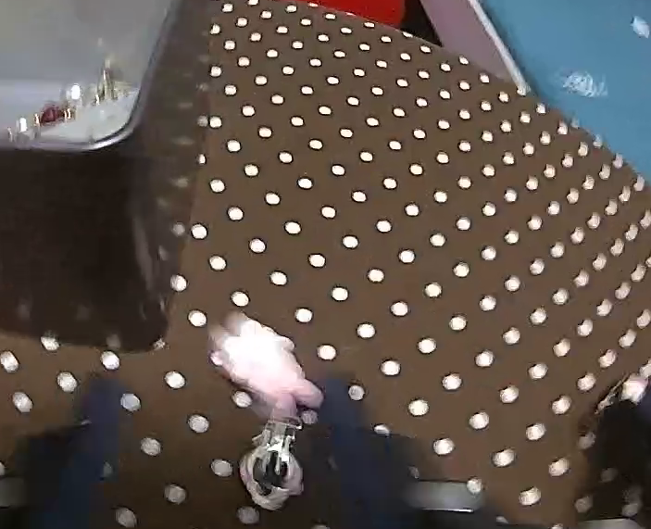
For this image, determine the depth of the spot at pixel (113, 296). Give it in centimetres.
11.3
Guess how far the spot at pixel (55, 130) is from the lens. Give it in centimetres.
16.0
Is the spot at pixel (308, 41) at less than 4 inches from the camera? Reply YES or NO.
NO
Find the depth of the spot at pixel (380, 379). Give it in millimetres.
142
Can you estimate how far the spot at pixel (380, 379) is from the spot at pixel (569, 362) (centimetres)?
5.8
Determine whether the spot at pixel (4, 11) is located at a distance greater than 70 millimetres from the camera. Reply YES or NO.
YES
